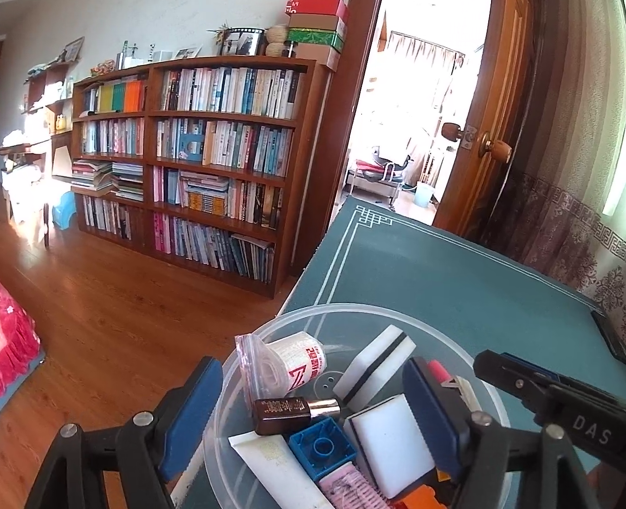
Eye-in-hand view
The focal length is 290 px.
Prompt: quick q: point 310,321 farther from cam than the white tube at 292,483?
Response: yes

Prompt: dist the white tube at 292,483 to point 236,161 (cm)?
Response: 124.6

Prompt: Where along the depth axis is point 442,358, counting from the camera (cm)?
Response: 22.3

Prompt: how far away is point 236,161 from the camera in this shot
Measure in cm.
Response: 119.3

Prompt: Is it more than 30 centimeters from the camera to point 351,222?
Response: yes

